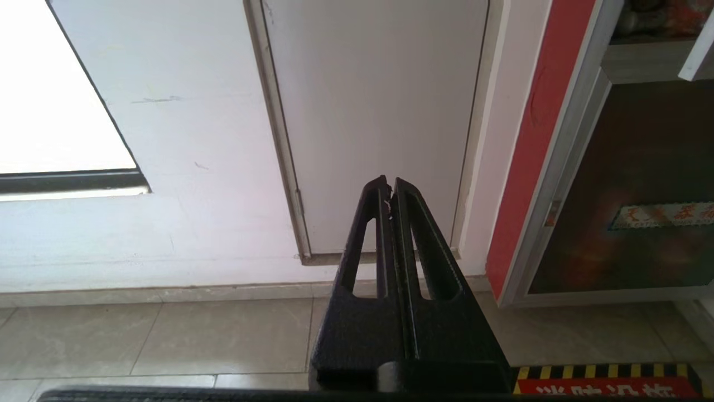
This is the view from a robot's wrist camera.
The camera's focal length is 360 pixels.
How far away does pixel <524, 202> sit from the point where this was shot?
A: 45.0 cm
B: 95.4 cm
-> B
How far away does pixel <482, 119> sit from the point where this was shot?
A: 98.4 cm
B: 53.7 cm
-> A
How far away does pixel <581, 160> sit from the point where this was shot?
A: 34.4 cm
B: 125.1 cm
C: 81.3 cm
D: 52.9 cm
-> C
